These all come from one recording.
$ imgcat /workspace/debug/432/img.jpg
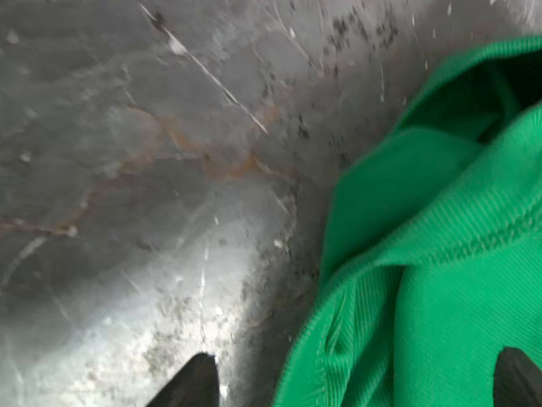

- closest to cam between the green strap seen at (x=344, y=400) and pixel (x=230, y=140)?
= pixel (x=230, y=140)
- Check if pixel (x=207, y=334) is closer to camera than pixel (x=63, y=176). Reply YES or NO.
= NO
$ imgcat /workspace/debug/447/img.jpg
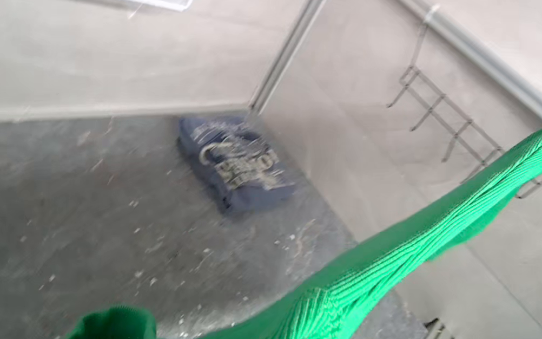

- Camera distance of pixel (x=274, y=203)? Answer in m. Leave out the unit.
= 0.830
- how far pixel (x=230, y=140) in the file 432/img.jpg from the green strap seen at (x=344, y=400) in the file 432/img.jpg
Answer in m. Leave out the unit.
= 0.099
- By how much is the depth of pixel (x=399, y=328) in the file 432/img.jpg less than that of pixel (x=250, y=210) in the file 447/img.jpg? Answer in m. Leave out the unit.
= 0.637
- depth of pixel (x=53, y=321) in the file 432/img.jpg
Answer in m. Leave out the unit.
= 0.130
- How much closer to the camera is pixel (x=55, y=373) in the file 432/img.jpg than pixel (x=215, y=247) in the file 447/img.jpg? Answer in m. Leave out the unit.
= 0.546
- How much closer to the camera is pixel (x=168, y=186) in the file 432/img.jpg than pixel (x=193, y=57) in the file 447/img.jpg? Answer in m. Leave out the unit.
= 0.704
